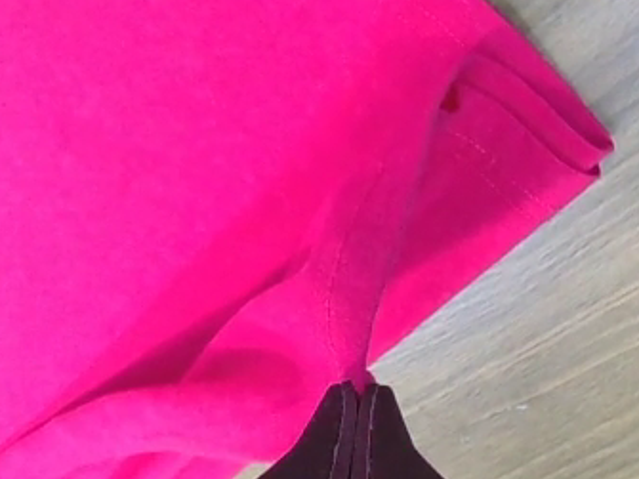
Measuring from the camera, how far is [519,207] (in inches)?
9.22

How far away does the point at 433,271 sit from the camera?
0.25 m

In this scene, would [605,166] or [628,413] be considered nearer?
[605,166]

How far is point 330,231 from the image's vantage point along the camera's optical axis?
26.2cm

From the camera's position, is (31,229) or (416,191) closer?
(416,191)

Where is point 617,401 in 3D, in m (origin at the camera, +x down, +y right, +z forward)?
(0.060, 0.111, 0.267)

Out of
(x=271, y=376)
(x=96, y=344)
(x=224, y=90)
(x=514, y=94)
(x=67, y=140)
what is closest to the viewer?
(x=514, y=94)

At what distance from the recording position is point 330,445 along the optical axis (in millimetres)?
109

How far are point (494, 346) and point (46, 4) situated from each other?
0.19 meters

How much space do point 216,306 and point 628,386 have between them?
0.16 metres

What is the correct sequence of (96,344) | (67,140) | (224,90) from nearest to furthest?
(224,90), (67,140), (96,344)

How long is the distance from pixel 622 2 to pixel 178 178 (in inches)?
6.09

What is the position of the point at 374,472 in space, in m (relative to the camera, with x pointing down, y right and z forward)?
(0.031, 0.007, 0.096)

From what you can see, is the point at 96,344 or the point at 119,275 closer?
the point at 119,275

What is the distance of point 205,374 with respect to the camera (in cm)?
30.9

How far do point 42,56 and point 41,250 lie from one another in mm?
79

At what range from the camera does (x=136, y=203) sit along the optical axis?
0.28 m

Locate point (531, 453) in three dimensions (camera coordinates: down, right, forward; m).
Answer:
(0.086, 0.085, 0.290)

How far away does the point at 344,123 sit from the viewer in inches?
9.60

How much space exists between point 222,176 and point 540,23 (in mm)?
117

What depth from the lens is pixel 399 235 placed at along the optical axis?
0.24 meters

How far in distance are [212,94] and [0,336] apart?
16.0cm

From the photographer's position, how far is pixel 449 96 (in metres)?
0.22
